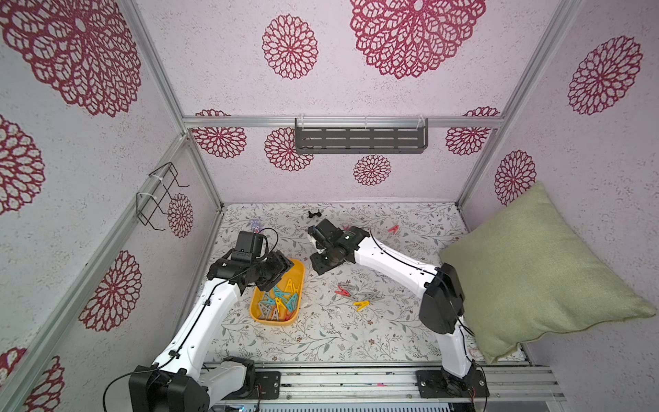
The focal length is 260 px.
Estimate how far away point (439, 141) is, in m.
1.05
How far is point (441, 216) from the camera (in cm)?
119.9
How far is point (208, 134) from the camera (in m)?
1.00
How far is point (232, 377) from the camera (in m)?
0.60
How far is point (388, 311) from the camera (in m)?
0.91
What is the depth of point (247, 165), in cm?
111.0
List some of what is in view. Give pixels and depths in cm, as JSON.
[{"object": "green pillow", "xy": [525, 269], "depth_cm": 70.6}, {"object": "black bow clip", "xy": [319, 214], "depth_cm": 119.9}]
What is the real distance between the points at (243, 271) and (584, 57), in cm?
102.4
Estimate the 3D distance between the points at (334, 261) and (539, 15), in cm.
91.6
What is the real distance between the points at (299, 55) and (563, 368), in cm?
123.1
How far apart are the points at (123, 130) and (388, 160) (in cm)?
91.9
